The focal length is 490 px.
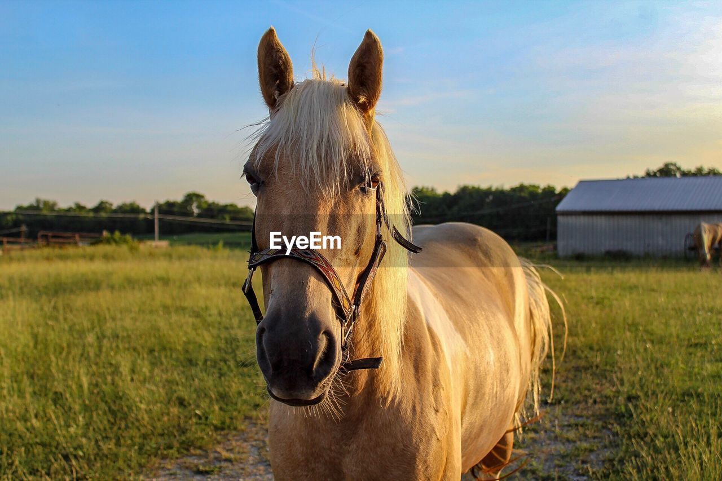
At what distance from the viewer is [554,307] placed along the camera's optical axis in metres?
7.72

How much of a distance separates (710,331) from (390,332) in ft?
18.3

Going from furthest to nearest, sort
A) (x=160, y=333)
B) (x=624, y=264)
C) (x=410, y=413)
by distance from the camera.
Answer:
(x=624, y=264) > (x=160, y=333) > (x=410, y=413)

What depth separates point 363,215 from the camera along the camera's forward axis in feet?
4.96

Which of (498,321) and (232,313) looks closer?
(498,321)

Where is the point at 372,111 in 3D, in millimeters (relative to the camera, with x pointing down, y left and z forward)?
(-451, -40, 1710)

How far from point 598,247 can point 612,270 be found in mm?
7830

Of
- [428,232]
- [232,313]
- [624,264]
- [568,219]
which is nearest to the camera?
[428,232]

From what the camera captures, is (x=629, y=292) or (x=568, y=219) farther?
(x=568, y=219)

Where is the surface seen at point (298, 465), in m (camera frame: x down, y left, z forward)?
(0.77, 0.22, 1.69)

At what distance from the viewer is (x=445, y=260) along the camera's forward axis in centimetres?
316

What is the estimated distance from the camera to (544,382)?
195 inches

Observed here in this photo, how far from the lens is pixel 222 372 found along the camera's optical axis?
534cm

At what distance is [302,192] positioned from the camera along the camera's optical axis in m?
1.40

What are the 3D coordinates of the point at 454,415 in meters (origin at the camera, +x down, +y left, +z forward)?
(0.67, -0.36, 1.87)

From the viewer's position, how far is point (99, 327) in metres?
6.71

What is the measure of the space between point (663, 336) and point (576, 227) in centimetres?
1507

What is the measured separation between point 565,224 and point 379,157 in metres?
19.9

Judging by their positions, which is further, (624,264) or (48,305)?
(624,264)

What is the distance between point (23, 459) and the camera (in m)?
3.52

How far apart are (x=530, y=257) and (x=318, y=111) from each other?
1358 centimetres

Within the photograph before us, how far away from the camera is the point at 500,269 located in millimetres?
3547

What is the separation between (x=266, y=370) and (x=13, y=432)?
383 cm
